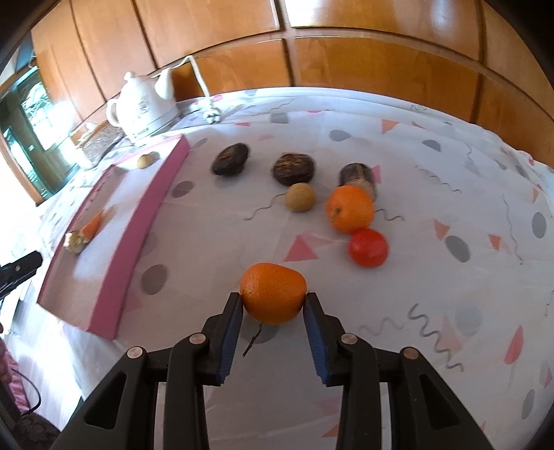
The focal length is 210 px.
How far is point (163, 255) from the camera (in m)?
0.184
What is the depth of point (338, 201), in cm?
15.5
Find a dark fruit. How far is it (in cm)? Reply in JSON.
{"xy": [291, 169], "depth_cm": 20.1}
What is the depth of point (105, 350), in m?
0.132
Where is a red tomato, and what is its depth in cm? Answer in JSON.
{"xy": [368, 247], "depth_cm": 13.9}
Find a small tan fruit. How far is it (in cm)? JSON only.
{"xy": [301, 194], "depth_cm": 18.1}
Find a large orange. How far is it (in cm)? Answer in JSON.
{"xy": [272, 289], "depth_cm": 11.2}
